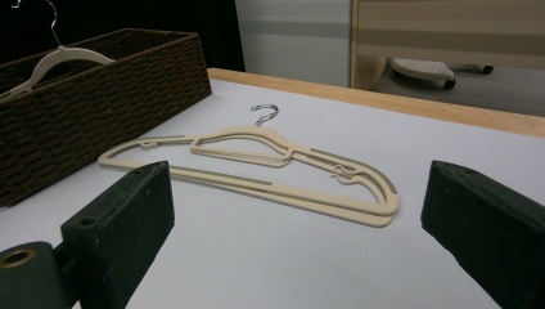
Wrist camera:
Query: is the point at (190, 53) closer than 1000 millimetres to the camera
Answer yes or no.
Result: Yes
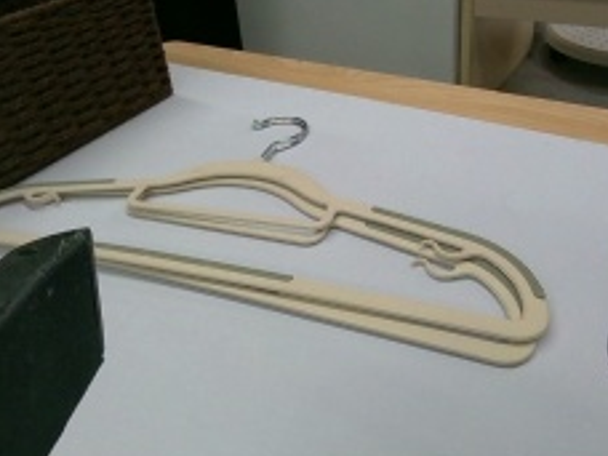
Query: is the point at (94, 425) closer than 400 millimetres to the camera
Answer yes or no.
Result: Yes
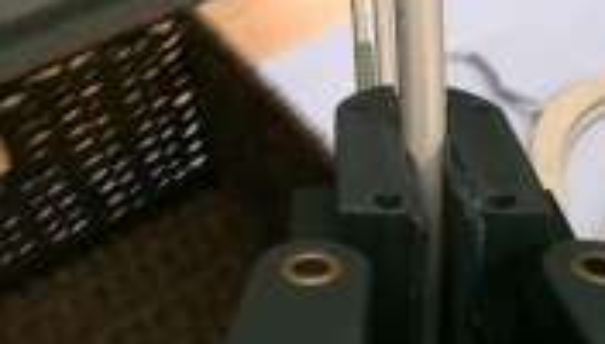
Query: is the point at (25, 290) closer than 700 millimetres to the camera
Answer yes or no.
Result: Yes
